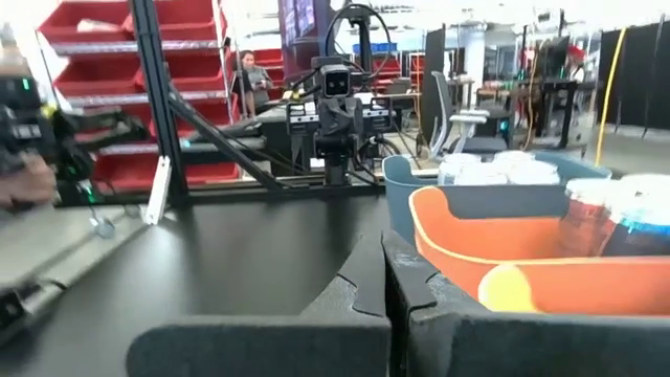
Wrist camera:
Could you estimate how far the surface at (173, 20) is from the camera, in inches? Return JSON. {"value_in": 88.9}
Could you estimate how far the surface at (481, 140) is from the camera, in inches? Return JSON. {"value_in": 121.6}
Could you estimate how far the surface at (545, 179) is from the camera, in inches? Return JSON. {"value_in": 15.5}
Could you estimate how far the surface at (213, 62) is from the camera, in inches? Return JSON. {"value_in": 92.4}
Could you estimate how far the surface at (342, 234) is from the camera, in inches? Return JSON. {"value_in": 22.6}
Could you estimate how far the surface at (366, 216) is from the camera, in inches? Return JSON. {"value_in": 25.6}
